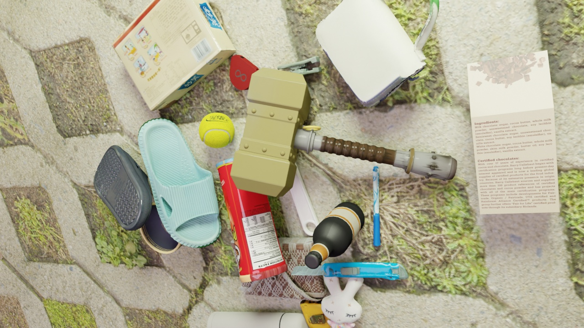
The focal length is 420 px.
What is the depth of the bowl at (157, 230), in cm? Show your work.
Opposite edges: (152, 202), (180, 246)
Actual size across the line of sight ≈ 11.0 cm
Apparent size = sqrt((180 - 152)^2 + (246 - 202)^2) = 52 px
Distance from the camera = focal length * actual size / apparent size = 420 * 11.0 / 52 = 88.8 cm
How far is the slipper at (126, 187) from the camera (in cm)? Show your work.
Opposite edges: (101, 159), (146, 220)
Actual size across the line of sight ≈ 16.0 cm
Apparent size = sqrt((146 - 101)^2 + (220 - 159)^2) = 76 px
Distance from the camera = focal length * actual size / apparent size = 420 * 16.0 / 76 = 88.4 cm
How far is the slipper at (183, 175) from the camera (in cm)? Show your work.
Opposite edges: (161, 118), (198, 247)
Actual size across the line of sight ≈ 26.3 cm
Apparent size = sqrt((198 - 161)^2 + (247 - 118)^2) = 134 px
Distance from the camera = focal length * actual size / apparent size = 420 * 26.3 / 134 = 82.4 cm
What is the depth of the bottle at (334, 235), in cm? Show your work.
Opposite edges: (357, 205), (308, 266)
Actual size across the line of sight ≈ 12.6 cm
Apparent size = sqrt((357 - 308)^2 + (266 - 205)^2) = 78 px
Distance from the camera = focal length * actual size / apparent size = 420 * 12.6 / 78 = 67.8 cm
